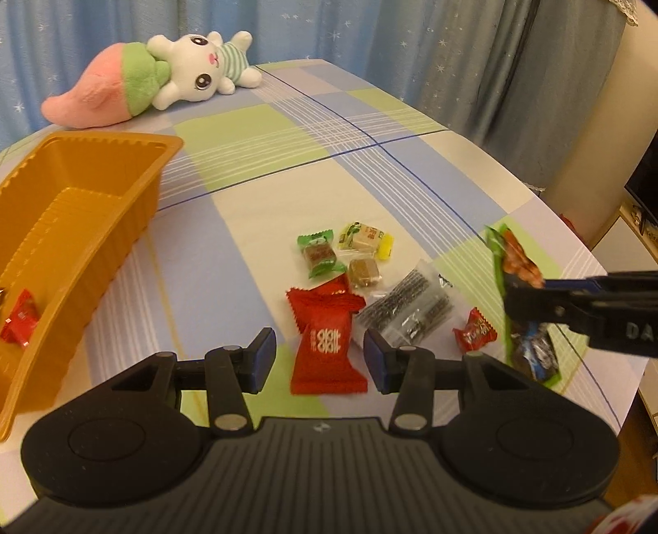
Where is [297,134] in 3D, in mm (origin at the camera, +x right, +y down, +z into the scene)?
(-30, -160, 367)

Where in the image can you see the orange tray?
(136,206)

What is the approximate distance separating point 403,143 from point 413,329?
0.923ft

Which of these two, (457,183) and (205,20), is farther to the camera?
(205,20)

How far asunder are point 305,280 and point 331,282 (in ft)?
0.084

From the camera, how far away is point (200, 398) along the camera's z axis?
16.9 cm

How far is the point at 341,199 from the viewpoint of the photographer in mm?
297

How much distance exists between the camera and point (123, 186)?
0.256 metres

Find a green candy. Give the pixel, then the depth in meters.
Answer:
(319, 254), 0.235 meters

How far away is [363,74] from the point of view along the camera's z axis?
2.754ft

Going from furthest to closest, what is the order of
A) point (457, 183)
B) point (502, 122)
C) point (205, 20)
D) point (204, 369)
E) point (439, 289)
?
point (502, 122)
point (205, 20)
point (457, 183)
point (439, 289)
point (204, 369)

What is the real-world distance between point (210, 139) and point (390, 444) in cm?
38.1

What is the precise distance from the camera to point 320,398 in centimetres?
17.9

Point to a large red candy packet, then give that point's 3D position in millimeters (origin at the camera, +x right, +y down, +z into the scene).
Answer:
(327, 353), at (3, 54, 173)

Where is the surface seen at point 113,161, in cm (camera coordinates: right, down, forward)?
(-20.5, -9.8, 24.0)

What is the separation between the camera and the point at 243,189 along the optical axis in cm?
29.2

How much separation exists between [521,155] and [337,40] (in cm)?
86.0

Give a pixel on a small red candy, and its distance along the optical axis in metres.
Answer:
(475, 331), 0.196 metres

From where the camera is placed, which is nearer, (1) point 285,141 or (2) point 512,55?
(1) point 285,141

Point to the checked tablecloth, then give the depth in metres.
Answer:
(288, 164), 0.323 metres

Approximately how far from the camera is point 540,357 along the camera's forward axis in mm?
138

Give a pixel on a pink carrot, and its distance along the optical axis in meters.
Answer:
(165, 76), 0.355 meters

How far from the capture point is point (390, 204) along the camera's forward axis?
0.982 ft
